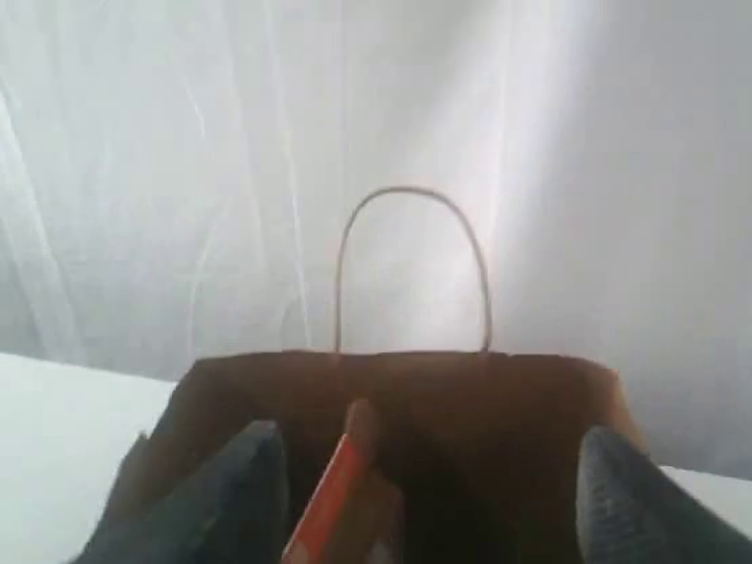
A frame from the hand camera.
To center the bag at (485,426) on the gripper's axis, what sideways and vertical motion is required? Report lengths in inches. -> 1.2in to the right, 4.7in down
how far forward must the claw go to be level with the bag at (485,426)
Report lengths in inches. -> 8.2in
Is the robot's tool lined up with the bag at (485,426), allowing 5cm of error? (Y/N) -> N
